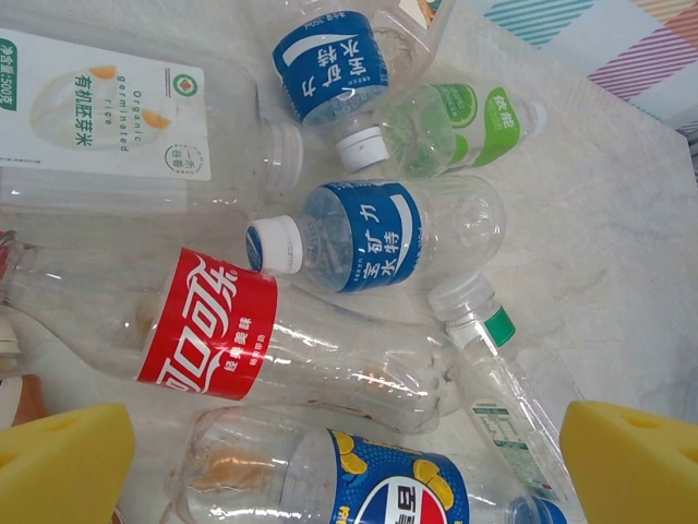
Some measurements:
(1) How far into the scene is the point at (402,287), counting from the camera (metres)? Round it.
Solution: 0.30
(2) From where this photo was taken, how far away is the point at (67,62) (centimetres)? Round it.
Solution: 18
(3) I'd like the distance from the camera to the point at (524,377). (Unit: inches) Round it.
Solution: 11
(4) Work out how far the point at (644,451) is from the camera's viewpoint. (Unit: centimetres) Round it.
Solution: 7
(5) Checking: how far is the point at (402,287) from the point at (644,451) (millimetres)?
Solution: 231
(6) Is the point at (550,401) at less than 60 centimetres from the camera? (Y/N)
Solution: Y
